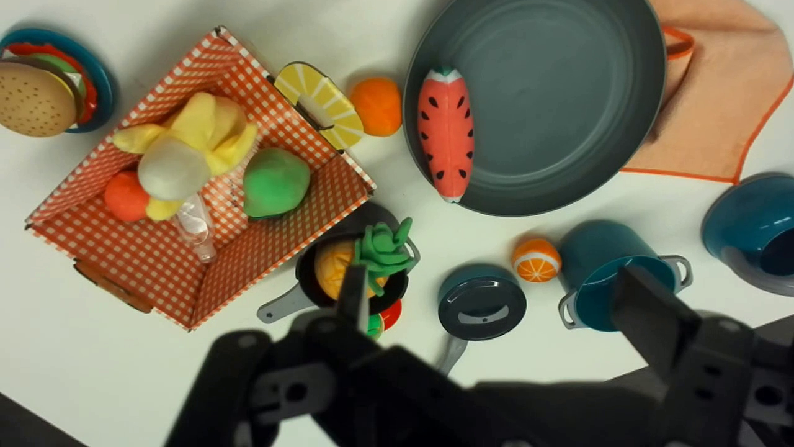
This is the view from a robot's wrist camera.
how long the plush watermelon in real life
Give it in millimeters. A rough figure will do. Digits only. 126
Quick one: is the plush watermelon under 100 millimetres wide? Yes
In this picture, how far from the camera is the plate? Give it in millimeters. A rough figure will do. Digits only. 457
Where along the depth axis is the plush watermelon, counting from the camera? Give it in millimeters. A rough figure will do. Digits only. 427
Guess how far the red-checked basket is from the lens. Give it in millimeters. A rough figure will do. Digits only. 467
